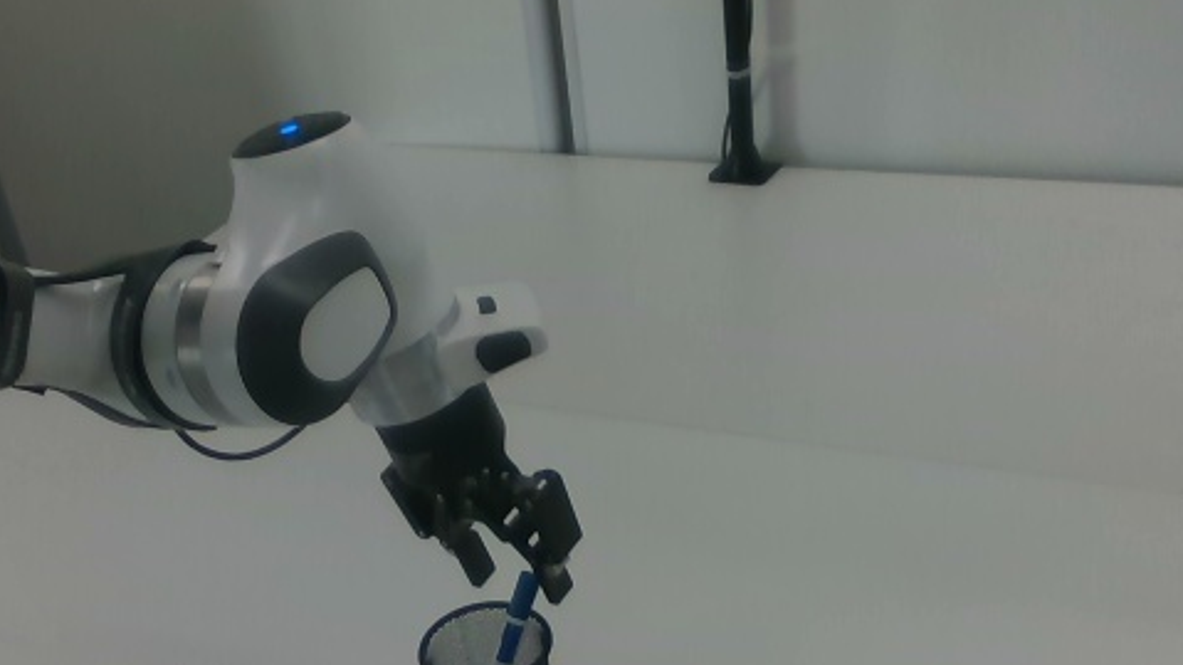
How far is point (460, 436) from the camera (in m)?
0.910
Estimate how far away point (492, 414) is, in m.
0.930
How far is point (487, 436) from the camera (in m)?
0.923
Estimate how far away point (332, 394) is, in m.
0.798
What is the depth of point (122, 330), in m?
0.812
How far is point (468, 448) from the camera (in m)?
0.916
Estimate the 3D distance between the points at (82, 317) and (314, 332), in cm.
13.7
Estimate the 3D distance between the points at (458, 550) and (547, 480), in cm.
12.0
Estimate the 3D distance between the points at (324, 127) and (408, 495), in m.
0.283
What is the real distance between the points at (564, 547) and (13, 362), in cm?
35.4
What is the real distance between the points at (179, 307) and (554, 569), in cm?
31.0
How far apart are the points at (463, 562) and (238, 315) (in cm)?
31.4
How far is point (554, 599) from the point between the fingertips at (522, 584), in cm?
4.1
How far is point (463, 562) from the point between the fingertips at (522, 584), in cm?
4.3
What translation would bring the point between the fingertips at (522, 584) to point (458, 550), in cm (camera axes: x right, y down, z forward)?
-4.4, -2.4, -0.2
